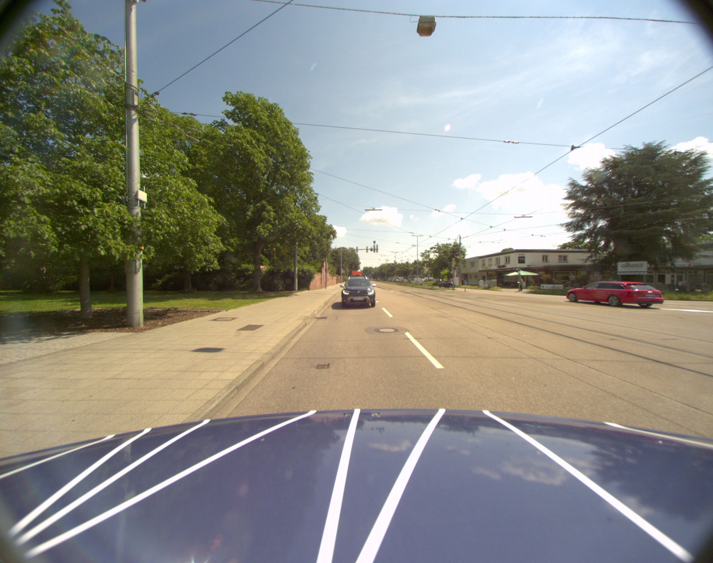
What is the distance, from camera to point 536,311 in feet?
41.7

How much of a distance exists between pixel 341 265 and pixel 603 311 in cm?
6528

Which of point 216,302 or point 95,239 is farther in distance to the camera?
point 216,302

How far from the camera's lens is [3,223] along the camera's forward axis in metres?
5.06

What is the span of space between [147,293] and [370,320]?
22952 millimetres

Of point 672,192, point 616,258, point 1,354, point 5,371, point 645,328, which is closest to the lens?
point 5,371

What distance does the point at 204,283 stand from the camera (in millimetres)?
24517

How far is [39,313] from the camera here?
10.3 metres

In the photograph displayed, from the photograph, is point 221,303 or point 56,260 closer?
point 56,260

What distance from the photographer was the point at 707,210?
88.3 feet

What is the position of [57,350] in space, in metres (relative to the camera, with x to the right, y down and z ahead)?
(-6.56, 1.45, 5.46)

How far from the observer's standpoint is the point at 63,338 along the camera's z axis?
6603 millimetres

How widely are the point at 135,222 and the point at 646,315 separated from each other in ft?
65.2

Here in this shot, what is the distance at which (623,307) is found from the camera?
14523mm

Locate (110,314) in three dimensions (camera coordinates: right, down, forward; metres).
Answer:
(-10.35, 1.26, 10.46)

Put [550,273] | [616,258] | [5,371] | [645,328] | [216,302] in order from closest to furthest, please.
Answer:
[5,371] → [645,328] → [216,302] → [616,258] → [550,273]

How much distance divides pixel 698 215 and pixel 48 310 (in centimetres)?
5097

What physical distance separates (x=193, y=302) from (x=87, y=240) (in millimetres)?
8171

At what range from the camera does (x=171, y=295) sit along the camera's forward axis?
19.7m

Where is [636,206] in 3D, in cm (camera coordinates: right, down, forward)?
(3199, -886, 2870)

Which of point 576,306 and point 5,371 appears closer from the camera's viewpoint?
point 5,371

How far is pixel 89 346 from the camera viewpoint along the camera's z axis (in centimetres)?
583

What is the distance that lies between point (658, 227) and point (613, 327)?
30.4 m
